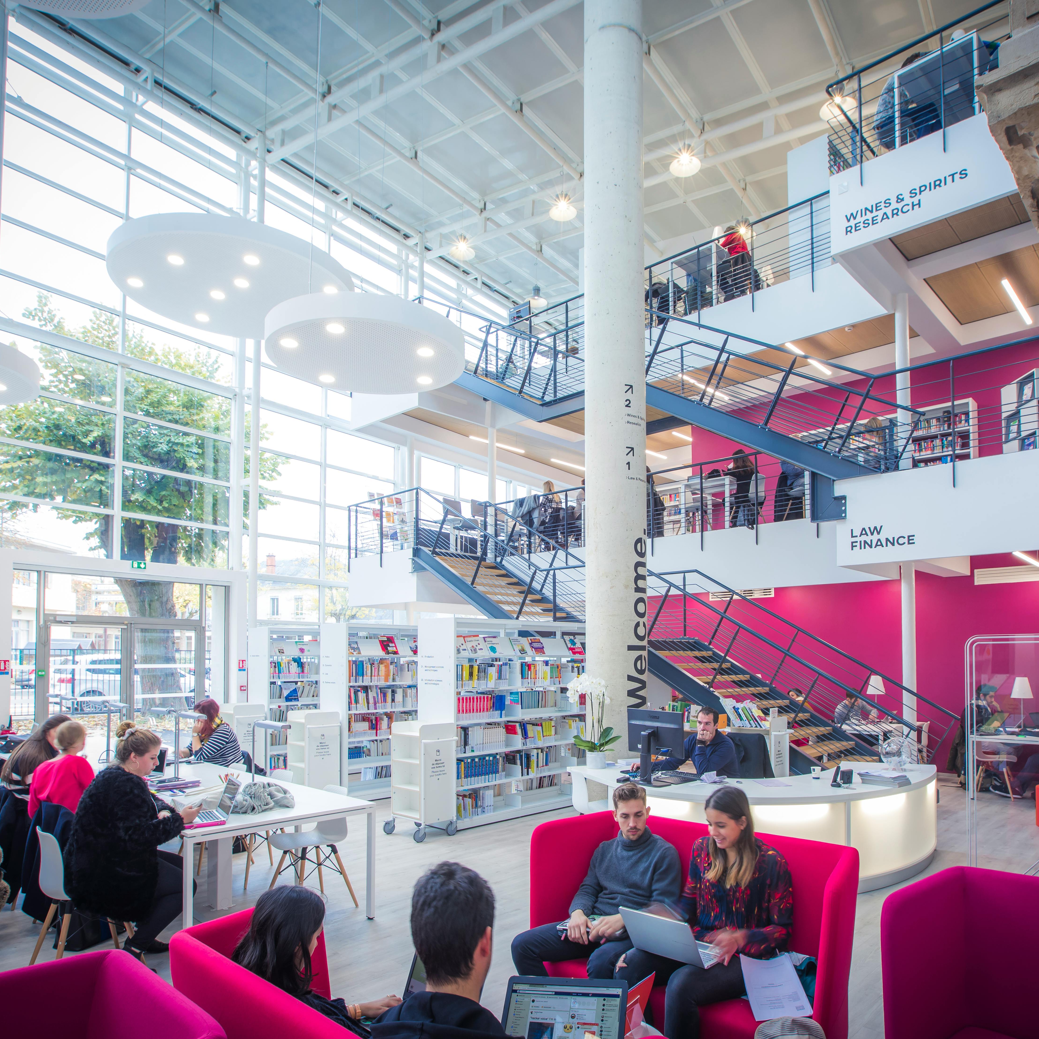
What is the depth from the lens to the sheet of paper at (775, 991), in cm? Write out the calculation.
Opposite edges: (780, 954), (794, 1017)
Physical size across the line of sight ≈ 24.1 cm
Apparent size = sqrt((794 - 780)^2 + (1017 - 954)^2) = 65 px
Focal length ≈ 790 px
Depth = focal length * physical size / apparent size = 790 * 24.1 / 65 = 292.9 cm
